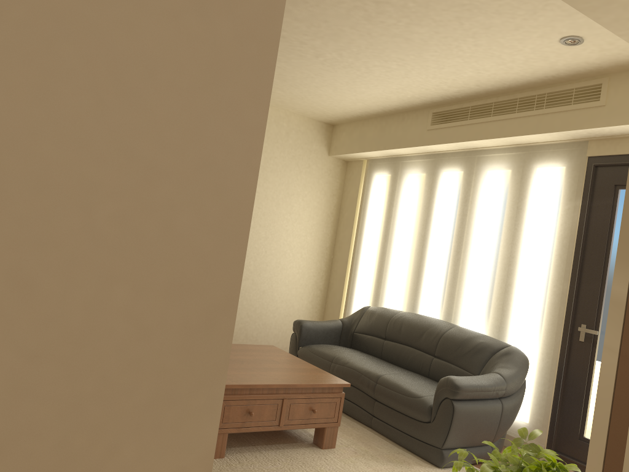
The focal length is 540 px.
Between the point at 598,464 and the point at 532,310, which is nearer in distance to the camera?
the point at 598,464

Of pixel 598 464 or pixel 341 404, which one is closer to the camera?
pixel 598 464

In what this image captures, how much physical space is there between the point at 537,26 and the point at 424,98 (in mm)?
1879

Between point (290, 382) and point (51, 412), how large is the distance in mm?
3309

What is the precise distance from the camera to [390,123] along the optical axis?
19.8 ft

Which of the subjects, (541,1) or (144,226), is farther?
(541,1)

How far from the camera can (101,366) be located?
523 millimetres

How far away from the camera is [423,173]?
19.3 ft

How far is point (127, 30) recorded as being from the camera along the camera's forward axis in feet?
1.69

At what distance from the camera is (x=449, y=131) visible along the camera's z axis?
5.25m

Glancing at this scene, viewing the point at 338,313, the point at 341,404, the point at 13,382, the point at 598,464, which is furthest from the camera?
the point at 338,313

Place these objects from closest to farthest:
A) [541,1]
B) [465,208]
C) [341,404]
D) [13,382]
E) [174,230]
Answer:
[13,382] < [174,230] < [541,1] < [341,404] < [465,208]

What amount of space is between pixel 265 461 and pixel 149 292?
328 centimetres

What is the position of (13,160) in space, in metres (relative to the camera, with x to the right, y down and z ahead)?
(-0.26, -0.07, 0.47)

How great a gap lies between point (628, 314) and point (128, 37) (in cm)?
112

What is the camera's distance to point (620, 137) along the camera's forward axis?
413cm

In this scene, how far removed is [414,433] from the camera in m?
4.07

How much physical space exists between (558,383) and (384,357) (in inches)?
63.3

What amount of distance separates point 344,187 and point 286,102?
57.2 inches

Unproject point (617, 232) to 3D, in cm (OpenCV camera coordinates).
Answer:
(230, -3, 413)

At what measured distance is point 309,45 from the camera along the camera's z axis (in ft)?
14.3

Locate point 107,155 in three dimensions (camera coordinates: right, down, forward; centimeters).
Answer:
(-19, -8, 51)

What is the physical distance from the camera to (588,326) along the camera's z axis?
4.18 metres
